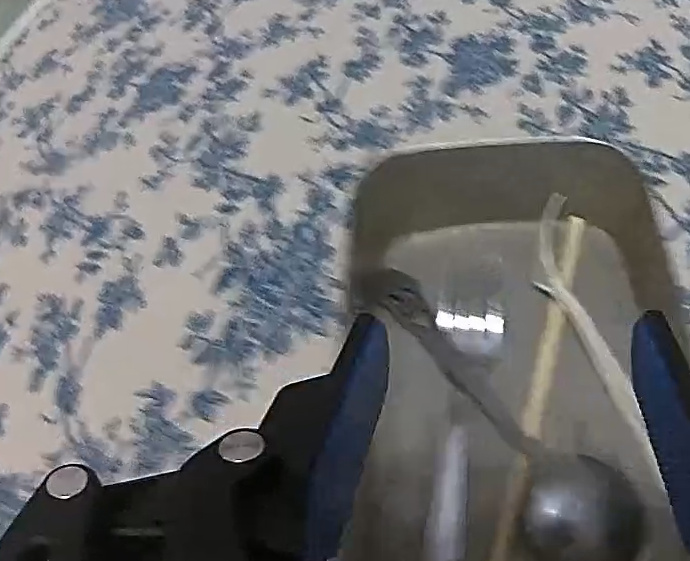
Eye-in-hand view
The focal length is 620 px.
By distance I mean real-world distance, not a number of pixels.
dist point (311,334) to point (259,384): 3cm
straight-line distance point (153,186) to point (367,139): 13cm
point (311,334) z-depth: 28cm
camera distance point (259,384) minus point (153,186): -9cm
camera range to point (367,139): 35cm
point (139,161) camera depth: 38cm
